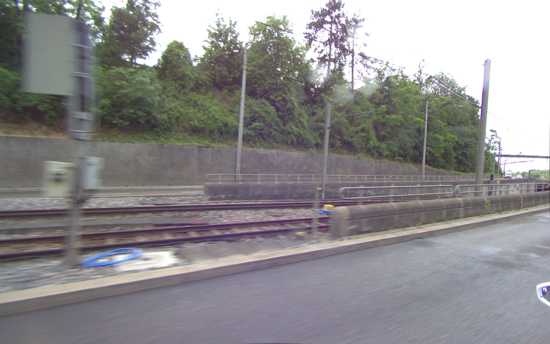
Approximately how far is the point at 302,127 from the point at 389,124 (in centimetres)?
1688

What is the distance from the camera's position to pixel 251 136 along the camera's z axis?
1063 inches

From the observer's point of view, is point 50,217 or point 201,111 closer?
point 50,217

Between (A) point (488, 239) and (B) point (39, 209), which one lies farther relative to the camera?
(B) point (39, 209)

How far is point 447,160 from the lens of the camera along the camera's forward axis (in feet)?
174

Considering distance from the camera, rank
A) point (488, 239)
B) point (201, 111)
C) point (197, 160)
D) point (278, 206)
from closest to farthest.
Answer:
1. point (488, 239)
2. point (278, 206)
3. point (197, 160)
4. point (201, 111)

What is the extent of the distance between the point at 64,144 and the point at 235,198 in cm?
1222

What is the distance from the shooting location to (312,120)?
32.2 meters

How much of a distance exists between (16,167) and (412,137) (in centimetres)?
4695

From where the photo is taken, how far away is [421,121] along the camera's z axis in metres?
40.1

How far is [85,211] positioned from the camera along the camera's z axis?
871cm

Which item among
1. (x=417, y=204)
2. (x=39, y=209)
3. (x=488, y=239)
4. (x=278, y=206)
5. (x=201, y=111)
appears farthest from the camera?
(x=201, y=111)

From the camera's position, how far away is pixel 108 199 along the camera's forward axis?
11.3 m

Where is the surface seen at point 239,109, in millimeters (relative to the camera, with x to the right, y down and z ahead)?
(-3175, -5215, 23910)

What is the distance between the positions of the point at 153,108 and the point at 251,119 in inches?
390

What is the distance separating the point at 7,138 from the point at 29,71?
57.1ft

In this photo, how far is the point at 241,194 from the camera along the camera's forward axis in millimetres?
15249

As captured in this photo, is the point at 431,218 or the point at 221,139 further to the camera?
the point at 221,139

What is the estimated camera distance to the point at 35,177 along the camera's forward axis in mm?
16951

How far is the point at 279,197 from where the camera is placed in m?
15.9

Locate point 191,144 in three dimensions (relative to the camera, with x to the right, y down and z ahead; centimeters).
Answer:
(-662, -218, 2189)

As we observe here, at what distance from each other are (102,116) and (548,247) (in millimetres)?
23736

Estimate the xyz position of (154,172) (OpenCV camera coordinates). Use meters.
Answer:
(-8.86, -0.14, 20.43)
